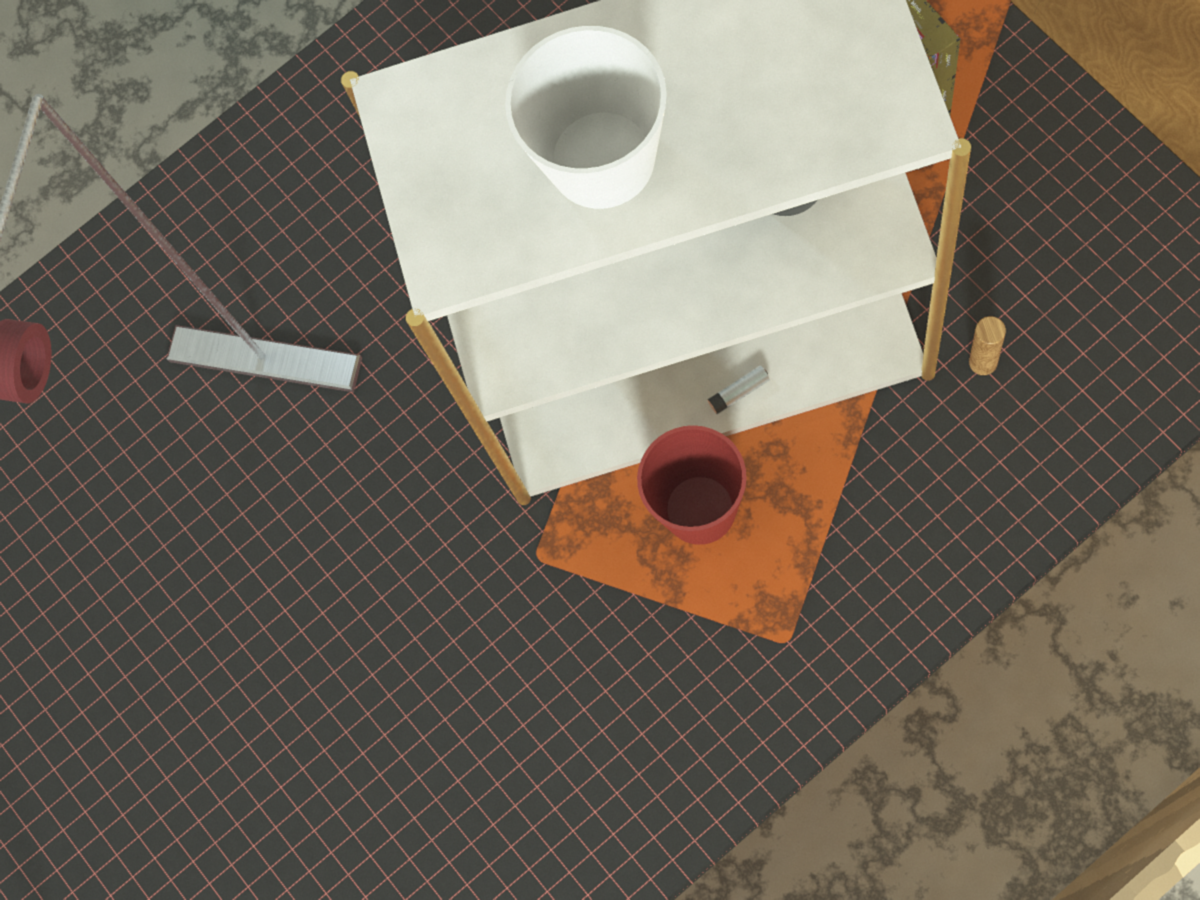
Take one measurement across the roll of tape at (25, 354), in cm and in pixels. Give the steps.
Real span ~ 4.8 cm
Edges: (25, 321), (25, 402)
Span in pixels = 402 - 321 = 81 px
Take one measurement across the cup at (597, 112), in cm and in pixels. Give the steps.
Real span ~ 9.7 cm
Edges: (537, 44), (651, 173)
Span in pixels = sqrt((651 - 537)**2 + (173 - 44)**2) = 172 px
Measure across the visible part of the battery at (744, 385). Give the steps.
Real span ~ 5.2 cm
Edges: (711, 407), (766, 371)
Span in pixels = sqrt((766 - 711)**2 + (407 - 371)**2) = 66 px
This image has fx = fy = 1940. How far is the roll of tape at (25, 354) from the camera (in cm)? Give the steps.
Depth = focal length * real span / span in pixels = 1940 * 4.8 / 81 = 115.0 cm
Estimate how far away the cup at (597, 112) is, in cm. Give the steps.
Depth = focal length * real span / span in pixels = 1940 * 9.7 / 172 = 109.4 cm
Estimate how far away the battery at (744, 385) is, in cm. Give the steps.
Depth = focal length * real span / span in pixels = 1940 * 5.2 / 66 = 152.8 cm
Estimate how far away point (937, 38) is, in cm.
144.1
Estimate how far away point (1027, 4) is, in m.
2.12
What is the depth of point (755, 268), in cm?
133.8
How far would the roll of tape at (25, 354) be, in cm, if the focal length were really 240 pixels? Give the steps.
Depth = focal length * real span / span in pixels = 240 * 4.8 / 81 = 14.2 cm
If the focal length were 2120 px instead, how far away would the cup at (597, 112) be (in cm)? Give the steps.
Depth = focal length * real span / span in pixels = 2120 * 9.7 / 172 = 119.6 cm
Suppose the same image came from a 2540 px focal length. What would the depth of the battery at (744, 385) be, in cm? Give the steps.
Depth = focal length * real span / span in pixels = 2540 * 5.2 / 66 = 200.1 cm
